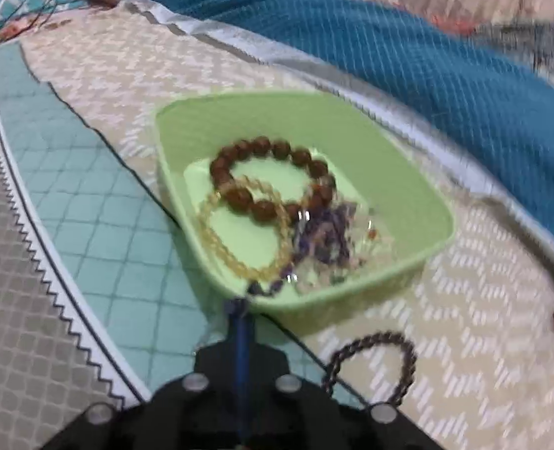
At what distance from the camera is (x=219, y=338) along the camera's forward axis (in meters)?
0.14

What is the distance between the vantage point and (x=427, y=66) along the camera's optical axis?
12.34 inches

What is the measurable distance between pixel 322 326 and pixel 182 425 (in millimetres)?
115

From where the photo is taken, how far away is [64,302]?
0.13 metres

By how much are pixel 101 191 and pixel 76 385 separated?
13.0 cm

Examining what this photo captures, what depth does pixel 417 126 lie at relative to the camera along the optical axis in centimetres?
33.6

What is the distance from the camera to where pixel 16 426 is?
78mm

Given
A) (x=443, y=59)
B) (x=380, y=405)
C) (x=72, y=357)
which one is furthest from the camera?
(x=443, y=59)

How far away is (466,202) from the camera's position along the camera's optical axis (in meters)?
0.29

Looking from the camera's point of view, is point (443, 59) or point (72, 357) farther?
point (443, 59)

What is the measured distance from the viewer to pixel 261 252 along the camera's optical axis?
7.21 inches

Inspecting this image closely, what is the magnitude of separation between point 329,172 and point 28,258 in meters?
0.22

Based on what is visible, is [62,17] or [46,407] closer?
[46,407]

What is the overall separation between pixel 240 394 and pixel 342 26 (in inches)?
17.74

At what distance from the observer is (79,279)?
0.14 m

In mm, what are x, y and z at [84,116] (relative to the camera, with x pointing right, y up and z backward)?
(-181, 111, -241)

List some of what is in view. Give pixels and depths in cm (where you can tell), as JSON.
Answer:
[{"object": "yellow bead bracelet", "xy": [247, 245]}, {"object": "dark bead bracelet", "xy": [374, 365]}, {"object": "light green tray", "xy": [422, 196], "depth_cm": 20.6}, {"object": "brown bead bracelet", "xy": [273, 175]}, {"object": "blue blanket", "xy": [455, 73], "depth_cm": 29.9}]

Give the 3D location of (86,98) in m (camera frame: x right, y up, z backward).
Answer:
(-0.200, 0.144, -0.265)
